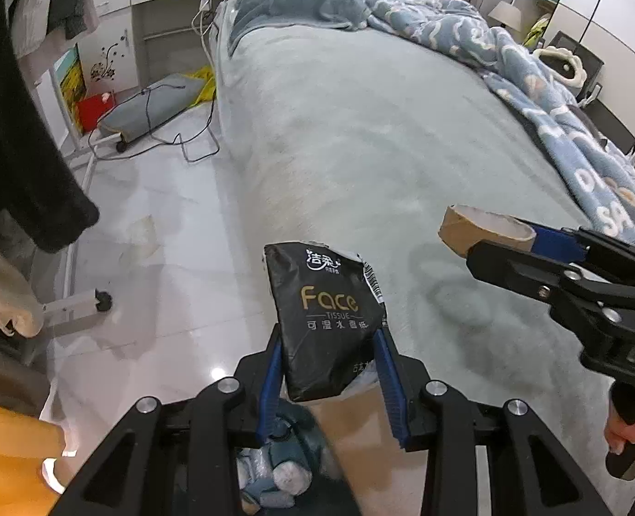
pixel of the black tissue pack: x=328, y=311
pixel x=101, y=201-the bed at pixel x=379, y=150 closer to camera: bed at pixel x=379, y=150
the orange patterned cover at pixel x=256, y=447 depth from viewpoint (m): not in the image
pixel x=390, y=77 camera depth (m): 0.385
